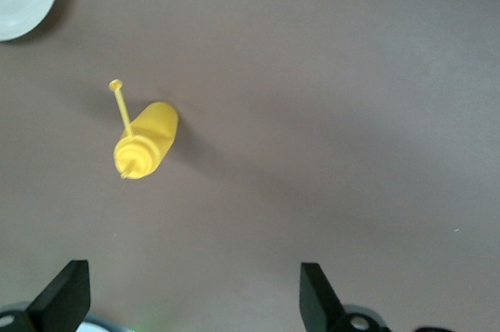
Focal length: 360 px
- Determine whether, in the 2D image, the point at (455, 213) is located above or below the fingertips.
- The point at (455, 213) appears above the fingertips in the 2D image.
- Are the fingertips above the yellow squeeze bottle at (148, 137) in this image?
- No.
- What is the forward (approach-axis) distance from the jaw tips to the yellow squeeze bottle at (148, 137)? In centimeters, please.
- About 23.2 centimeters, forward only.
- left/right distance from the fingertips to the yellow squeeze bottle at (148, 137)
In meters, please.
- 0.066 meters left or so.
